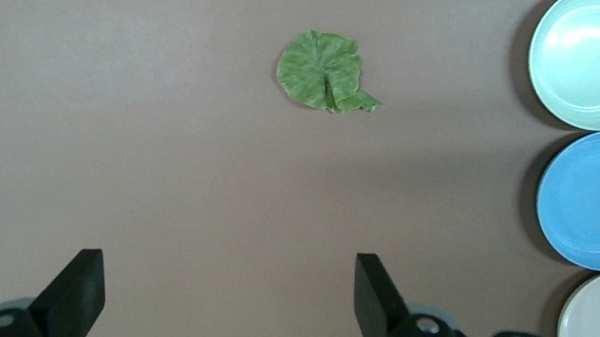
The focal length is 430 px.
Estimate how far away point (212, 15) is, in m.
0.594
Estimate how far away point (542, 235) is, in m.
0.612
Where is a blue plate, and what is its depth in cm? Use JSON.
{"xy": [574, 184], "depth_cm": 58.4}
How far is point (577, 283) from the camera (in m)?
0.617
